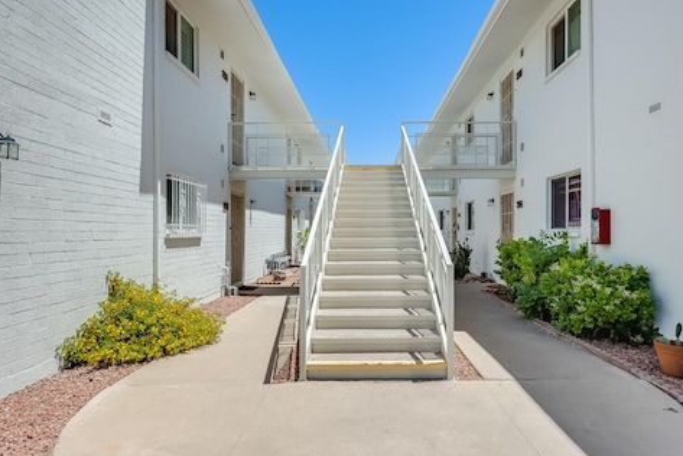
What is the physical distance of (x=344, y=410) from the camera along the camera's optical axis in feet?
11.5

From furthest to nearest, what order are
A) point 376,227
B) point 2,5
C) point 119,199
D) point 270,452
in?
1. point 376,227
2. point 119,199
3. point 2,5
4. point 270,452

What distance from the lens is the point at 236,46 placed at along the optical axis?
9844mm

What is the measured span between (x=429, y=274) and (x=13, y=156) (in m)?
4.45

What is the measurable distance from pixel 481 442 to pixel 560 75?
22.5 feet

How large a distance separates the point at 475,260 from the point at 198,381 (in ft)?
34.2

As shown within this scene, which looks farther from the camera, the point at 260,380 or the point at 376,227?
the point at 376,227

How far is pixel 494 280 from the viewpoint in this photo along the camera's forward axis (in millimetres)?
10884

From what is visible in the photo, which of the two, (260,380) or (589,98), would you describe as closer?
(260,380)

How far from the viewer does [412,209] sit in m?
7.54

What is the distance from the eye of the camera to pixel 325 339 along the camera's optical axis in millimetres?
4496

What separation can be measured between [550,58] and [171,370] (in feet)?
27.0

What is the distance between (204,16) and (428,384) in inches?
311

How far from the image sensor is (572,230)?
711 centimetres

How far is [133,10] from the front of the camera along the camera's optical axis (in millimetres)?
6118

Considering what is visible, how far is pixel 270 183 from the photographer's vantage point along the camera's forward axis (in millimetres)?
13611

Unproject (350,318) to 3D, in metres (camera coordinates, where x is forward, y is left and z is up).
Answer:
(4.85, -0.11, -1.04)

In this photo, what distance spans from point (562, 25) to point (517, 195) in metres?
3.51

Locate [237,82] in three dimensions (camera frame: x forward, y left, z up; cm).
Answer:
(1103, 257, 364)

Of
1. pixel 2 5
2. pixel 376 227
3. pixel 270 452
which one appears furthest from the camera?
pixel 376 227

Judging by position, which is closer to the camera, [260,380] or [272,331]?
[260,380]

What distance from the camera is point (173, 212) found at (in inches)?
286

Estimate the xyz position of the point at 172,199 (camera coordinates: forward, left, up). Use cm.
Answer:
(725, 275, 45)
